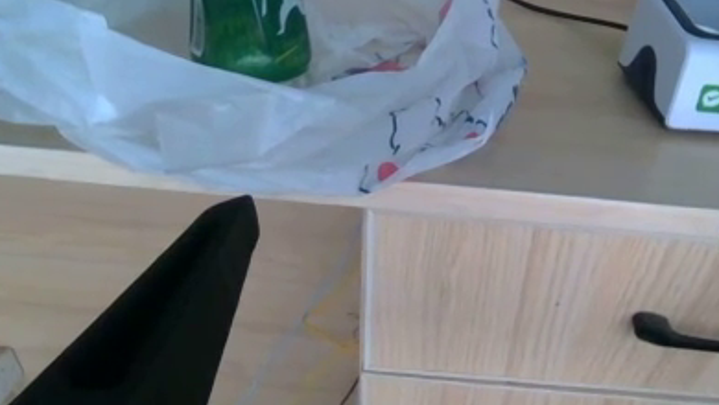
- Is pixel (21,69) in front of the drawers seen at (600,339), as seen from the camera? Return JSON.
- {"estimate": true}
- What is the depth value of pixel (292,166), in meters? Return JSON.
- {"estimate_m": 0.268}
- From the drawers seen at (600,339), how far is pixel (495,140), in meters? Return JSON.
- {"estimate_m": 0.148}
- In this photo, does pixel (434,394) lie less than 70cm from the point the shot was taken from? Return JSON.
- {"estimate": true}
